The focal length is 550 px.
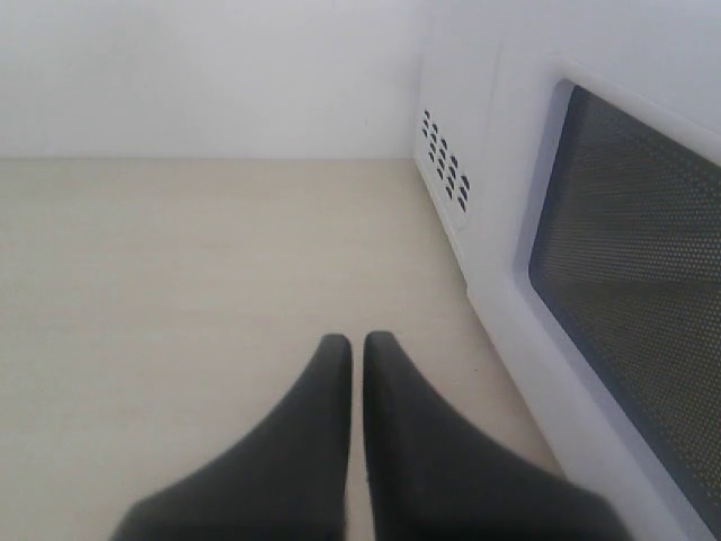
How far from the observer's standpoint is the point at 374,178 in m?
0.643

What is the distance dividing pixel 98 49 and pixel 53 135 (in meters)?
0.117

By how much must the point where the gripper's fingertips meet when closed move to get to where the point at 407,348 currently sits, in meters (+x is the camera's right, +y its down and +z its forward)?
(0.033, 0.042, 0.277)

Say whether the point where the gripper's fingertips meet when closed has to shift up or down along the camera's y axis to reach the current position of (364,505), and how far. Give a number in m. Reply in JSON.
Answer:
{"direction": "down", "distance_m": 0.106}

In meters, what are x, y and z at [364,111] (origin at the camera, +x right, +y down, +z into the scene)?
(0.007, -0.156, 0.644)

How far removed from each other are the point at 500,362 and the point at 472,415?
55mm

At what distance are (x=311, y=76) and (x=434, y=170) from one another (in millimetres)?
185

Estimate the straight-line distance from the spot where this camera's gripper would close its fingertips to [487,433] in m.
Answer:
0.245

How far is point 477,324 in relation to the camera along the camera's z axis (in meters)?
0.423

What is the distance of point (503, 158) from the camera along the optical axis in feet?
1.195

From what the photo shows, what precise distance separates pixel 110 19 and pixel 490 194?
1.400 feet

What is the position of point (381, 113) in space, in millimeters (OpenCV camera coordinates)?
(27, -154, 648)

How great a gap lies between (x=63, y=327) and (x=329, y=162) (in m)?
0.363

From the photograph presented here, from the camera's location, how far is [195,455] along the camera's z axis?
0.313 metres

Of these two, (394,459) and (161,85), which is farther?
(161,85)

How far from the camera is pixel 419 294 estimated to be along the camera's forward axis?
1.483 feet

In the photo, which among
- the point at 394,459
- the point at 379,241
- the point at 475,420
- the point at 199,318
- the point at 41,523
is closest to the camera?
the point at 394,459

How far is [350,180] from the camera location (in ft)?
2.078

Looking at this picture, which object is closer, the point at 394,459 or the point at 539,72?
the point at 394,459

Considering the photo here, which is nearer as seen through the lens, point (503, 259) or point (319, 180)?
point (503, 259)

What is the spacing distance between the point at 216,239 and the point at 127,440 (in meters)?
0.222

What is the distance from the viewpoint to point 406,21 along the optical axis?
23.39 inches

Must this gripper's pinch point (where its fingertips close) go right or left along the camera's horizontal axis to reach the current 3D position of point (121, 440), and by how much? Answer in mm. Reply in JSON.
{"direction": "left", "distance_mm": 137}

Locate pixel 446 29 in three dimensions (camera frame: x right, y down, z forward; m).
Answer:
(0.083, -0.202, 0.523)

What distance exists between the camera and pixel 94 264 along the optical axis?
466mm

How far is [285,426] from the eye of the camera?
0.077 metres

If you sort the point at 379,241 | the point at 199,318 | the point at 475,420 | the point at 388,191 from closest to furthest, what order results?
the point at 475,420 → the point at 199,318 → the point at 379,241 → the point at 388,191
